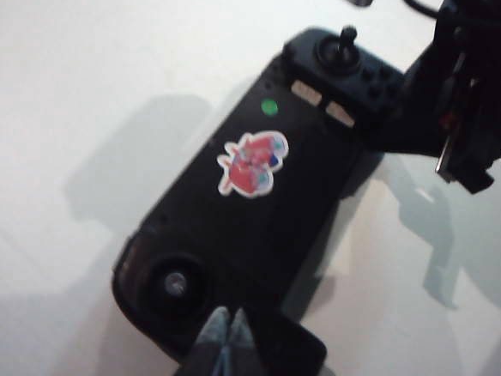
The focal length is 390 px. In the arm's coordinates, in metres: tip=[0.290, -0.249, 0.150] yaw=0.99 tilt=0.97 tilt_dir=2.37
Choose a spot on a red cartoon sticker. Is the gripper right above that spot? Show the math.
Red cartoon sticker: pixel (253, 160)
Spot straight below the gripper: (194, 338)
Offset right in the image: about 0.024 m
Offset up in the image: about 0.090 m
Image right, in the arm's axes = (cos(yaw), sin(yaw)) = (cos(0.99), sin(0.99)) = (0.549, 0.836)
Image up, in the arm's axes = (-sin(yaw), cos(yaw)) = (-0.836, 0.549)
Move = offset right * image right + offset up * image up = 0.024 * (0.549, 0.836) + 0.090 * (-0.836, 0.549) = (-0.062, 0.069) m
Goal = tip + move = (0.290, -0.249) + (-0.062, 0.069) = (0.228, -0.180) m
Distance to move = sqrt((-0.062)^2 + 0.069^2) = 0.093 m
Lined up (within 0.02 m)? 0.093 >= 0.02, so no
